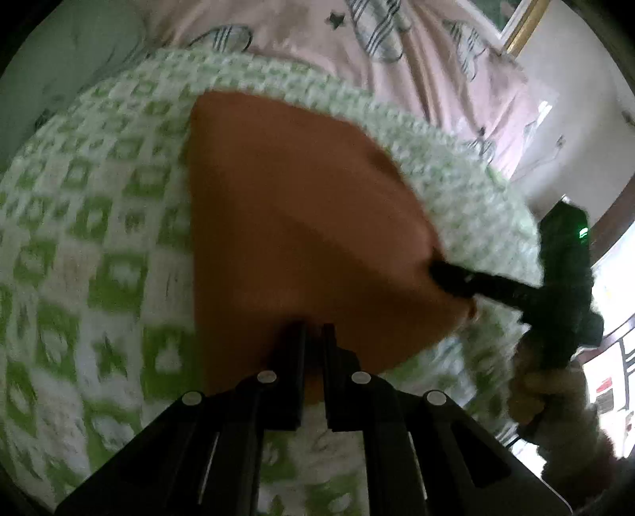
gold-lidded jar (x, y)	No gold-lidded jar in this image
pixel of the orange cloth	(286, 222)
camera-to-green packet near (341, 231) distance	No green packet in this image
